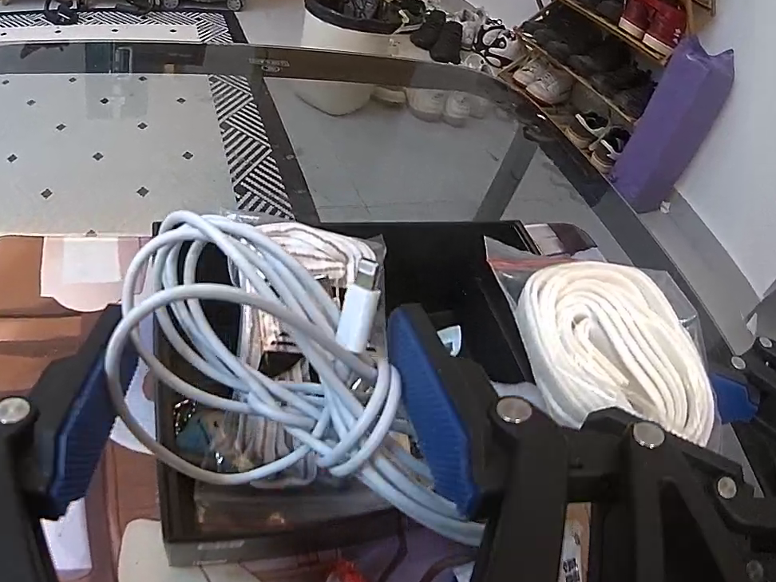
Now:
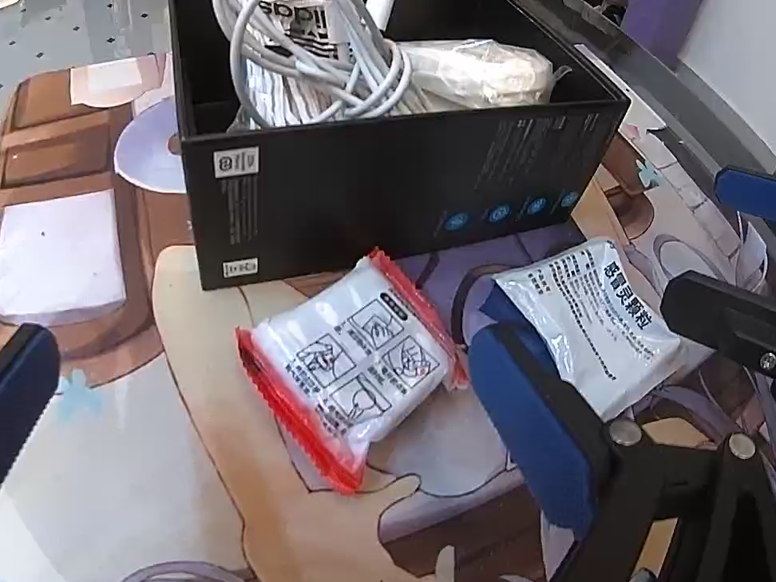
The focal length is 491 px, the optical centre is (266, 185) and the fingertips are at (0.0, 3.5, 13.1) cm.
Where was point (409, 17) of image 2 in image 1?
[405, 254]
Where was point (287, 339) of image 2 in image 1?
out of view
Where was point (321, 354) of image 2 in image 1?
out of view
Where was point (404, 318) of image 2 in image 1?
out of view
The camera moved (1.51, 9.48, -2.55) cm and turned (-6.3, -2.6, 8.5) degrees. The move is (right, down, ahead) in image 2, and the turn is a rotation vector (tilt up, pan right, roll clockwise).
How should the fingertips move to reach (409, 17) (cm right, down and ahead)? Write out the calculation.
Same point in image 1: (405, 254)
Lens distortion: too large to triangulate
Estimated depth ~ 24.9 cm
Right of the camera ~ 7.8 cm
Down from the camera ~ -9.2 cm
From the fingertips = (right, down, depth) - fingertips = (7.8, -9.2, 24.9) - (0.0, 3.5, 13.1) = (7.8, -12.7, 11.8) cm
If I closed now, would that point be between the fingertips? no
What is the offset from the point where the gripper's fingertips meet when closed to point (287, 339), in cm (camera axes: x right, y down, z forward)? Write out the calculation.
Same point in image 1: out of view, so can't triangulate
Estimated depth ~ 14.5 cm
Right of the camera ~ 0.6 cm
Down from the camera ~ 4.7 cm
From the fingertips = (right, down, depth) - fingertips = (0.6, 4.7, 14.5) - (0.0, 3.5, 13.1) = (0.6, 1.2, 1.4) cm
If I closed now, would that point be between the fingertips? maybe
